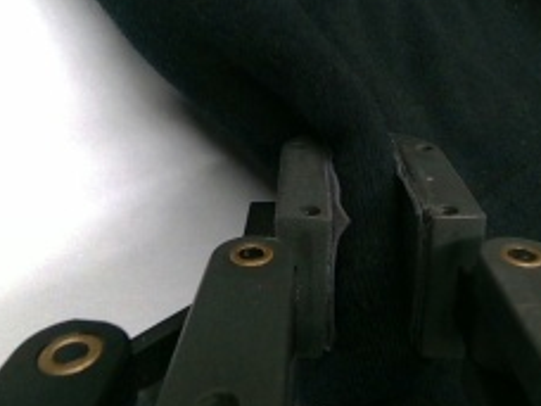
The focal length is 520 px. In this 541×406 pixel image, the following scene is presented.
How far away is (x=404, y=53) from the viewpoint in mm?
177

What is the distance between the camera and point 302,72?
0.352 feet

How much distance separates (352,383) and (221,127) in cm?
7.0

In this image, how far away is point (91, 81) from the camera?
139 mm

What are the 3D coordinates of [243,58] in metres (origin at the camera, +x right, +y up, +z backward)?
(-0.006, 0.031, -0.109)

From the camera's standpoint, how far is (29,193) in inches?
4.90

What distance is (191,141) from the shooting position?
143mm

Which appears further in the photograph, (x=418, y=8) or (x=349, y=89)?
(x=418, y=8)

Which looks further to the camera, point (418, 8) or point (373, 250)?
point (418, 8)

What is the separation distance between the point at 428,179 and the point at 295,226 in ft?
0.093

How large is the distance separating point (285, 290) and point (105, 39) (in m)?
0.108

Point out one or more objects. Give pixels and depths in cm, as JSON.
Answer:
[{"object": "black cloth", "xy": [387, 39], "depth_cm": 17.5}]

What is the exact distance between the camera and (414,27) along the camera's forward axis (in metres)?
0.182

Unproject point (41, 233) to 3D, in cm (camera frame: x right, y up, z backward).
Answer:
(-5.1, -0.7, -12.2)

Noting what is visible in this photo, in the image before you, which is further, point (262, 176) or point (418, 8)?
point (418, 8)

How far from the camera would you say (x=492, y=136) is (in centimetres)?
18.0

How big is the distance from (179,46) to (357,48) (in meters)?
0.068

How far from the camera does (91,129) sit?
135 millimetres
